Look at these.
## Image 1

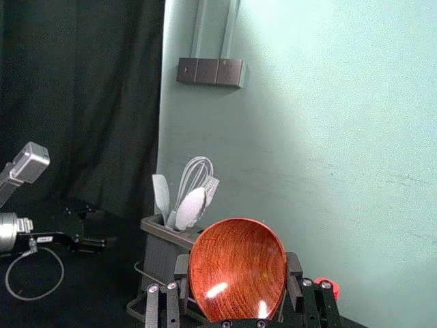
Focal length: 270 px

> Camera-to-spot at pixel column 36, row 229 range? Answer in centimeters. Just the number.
42.7
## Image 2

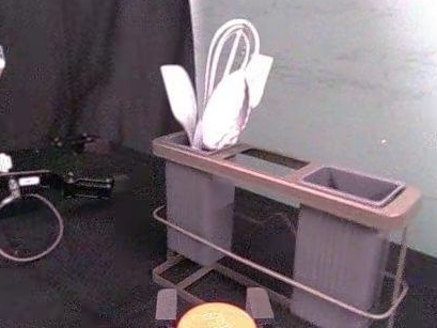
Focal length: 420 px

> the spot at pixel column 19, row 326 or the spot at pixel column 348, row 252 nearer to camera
spot at pixel column 348, row 252
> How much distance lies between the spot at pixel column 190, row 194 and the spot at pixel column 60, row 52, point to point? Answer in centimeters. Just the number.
64.8
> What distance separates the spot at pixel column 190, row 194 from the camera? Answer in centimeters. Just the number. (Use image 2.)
40.7
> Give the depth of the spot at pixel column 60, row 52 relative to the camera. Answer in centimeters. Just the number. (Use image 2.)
89.7
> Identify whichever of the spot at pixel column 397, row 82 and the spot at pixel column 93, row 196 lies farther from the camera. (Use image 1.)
spot at pixel column 93, row 196
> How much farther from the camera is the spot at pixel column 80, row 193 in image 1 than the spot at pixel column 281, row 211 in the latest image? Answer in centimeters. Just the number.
33.4
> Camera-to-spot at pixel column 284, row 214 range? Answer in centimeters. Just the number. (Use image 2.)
63.1
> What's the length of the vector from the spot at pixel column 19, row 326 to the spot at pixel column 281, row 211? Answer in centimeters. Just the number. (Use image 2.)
38.6
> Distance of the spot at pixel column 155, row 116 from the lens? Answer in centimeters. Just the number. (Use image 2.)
107.9
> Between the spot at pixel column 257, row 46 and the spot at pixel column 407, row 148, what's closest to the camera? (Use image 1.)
spot at pixel column 407, row 148
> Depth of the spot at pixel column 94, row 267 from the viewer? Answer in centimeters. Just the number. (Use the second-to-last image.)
55.0
